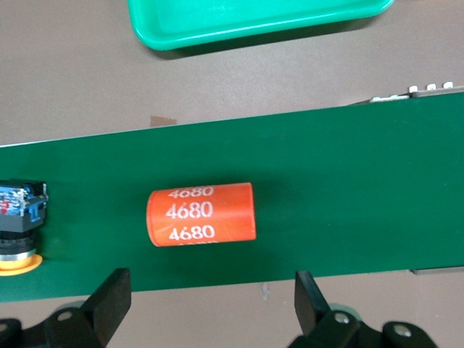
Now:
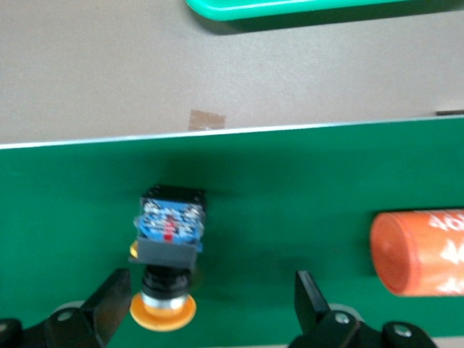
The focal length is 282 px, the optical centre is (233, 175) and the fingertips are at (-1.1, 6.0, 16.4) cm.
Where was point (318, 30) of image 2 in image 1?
[241, 51]
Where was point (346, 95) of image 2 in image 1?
[268, 98]
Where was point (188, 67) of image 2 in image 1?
[147, 85]
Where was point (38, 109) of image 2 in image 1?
[38, 121]
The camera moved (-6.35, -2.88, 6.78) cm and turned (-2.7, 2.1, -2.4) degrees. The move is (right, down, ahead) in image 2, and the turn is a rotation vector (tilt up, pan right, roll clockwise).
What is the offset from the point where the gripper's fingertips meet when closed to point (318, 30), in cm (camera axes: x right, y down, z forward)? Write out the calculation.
Same point in image 1: (241, 51)
Lens distortion: small
With the camera's turn undone = (241, 51) rotated by (2.7, -2.1, 2.4) degrees = (236, 35)
Disparity in x = 236 - 318 = -82 px
Pixels from centre = 236 - 233 = 3 px
Depth = (focal length × move right - pixels from centre × move ahead) / disparity = (282 × (-6.35) - 3 × 6.78) / (-82) = (-1790.7 - 20.34) / (-82) = -1811.04 / (-82) = 22.1 cm
Right of the camera = (x - centre x) × depth / focal length = (318 - 233) × 22.1 / 282 = 6.7 cm
Down from the camera = (y - centre y) × depth / focal length = (30 - 175) × 22.1 / 282 = -11.4 cm
Offset = (right, down, depth) - fingertips = (6.7, -11.4, 22.1) - (-1.1, 6.0, 16.4) = (7.8, -17.4, 5.7) cm
Would closing now pinch that exact spot? no
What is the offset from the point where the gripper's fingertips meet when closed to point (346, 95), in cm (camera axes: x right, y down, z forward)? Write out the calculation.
Same point in image 1: (268, 98)
Lens distortion: small
With the camera's turn undone = (268, 98) rotated by (2.7, -2.1, 2.4) degrees = (261, 85)
Disparity in x = 261 - 346 = -85 px
Pixels from centre = 261 - 233 = 28 px
Depth = (focal length × move right - pixels from centre × move ahead) / disparity = (282 × (-6.35) - 28 × 6.78) / (-85) = (-1790.7 - 189.84) / (-85) = -1980.54 / (-85) = 23.3 cm
Right of the camera = (x - centre x) × depth / focal length = (346 - 233) × 23.3 / 282 = 9.3 cm
Down from the camera = (y - centre y) × depth / focal length = (95 - 175) × 23.3 / 282 = -6.6 cm
Offset = (right, down, depth) - fingertips = (9.3, -6.6, 23.3) - (-1.1, 6.0, 16.4) = (10.4, -12.6, 6.9) cm
Would closing now pinch that exact spot? no
